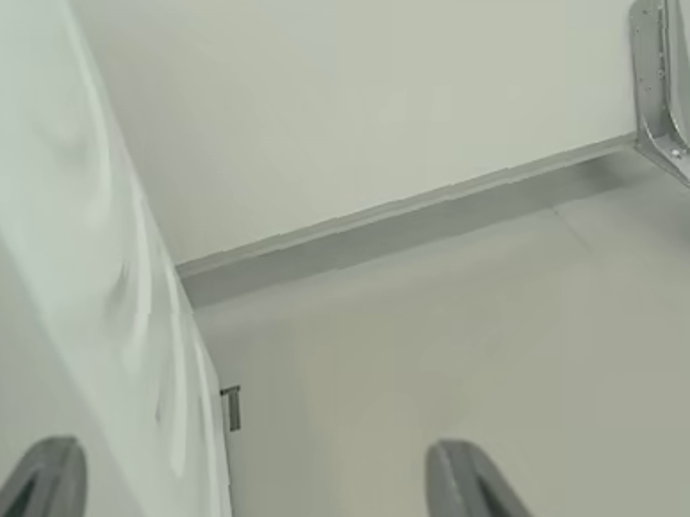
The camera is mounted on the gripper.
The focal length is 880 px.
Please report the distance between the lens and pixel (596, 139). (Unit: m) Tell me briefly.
Maybe 1.087 m.
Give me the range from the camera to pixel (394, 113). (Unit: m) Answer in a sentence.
Pixel (394, 113) sits about 1.022 m away.
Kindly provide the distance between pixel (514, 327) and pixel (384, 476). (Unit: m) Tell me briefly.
Roughly 0.240 m in a straight line.
